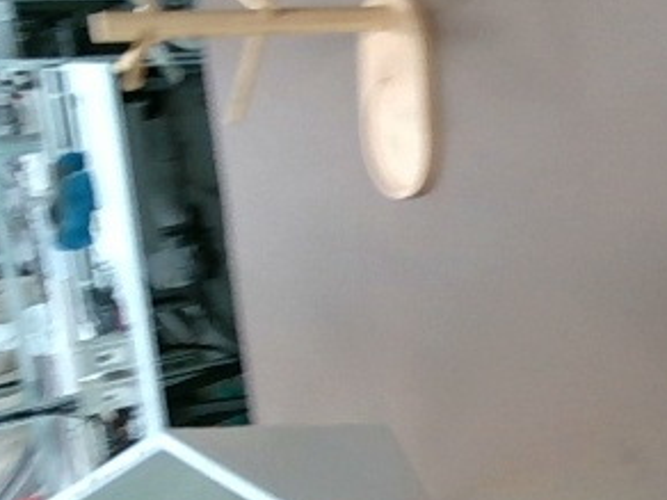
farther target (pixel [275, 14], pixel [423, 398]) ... pixel [423, 398]
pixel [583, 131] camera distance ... 675 millimetres
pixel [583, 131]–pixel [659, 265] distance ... 127 millimetres
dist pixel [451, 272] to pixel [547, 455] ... 219 millimetres
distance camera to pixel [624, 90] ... 621 millimetres
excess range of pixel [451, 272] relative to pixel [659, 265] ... 302 millimetres
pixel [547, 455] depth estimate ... 801 millimetres
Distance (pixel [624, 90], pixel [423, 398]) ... 515 millimetres
